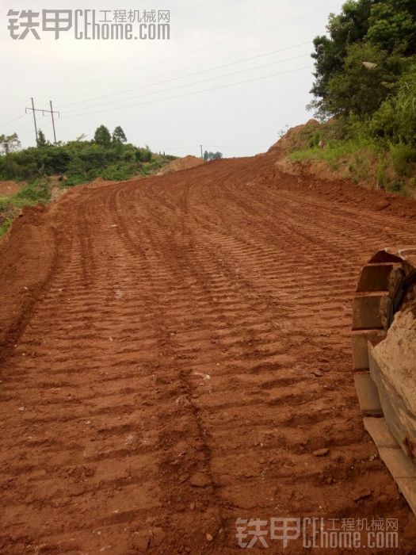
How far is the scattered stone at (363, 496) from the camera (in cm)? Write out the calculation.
Edge pixels: (353, 500), (371, 491)
Actual size ≈ 11.0 cm
Apparent size = √((371 − 353)² + (500 − 491)²) = 20 px
Focal length ≈ 370 px
Depth = focal length × actual size / apparent size = 370 × 11.0 / 20 = 203.5 cm
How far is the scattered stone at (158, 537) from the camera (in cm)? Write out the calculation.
Edge pixels: (158, 526), (158, 546)
Actual size ≈ 9.8 cm
Apparent size = 546 − 526 = 20 px
Depth = focal length × actual size / apparent size = 370 × 9.8 / 20 = 181.3 cm
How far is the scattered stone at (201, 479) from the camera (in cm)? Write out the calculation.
Edge pixels: (189, 480), (210, 480)
Actual size ≈ 12.0 cm
Apparent size = 210 − 189 = 21 px
Depth = focal length × actual size / apparent size = 370 × 12.0 / 21 = 211.4 cm
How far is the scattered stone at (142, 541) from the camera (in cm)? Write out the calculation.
Edge pixels: (142, 531), (142, 552)
Actual size ≈ 10.5 cm
Apparent size = 552 − 531 = 21 px
Depth = focal length × actual size / apparent size = 370 × 10.5 / 21 = 185.0 cm
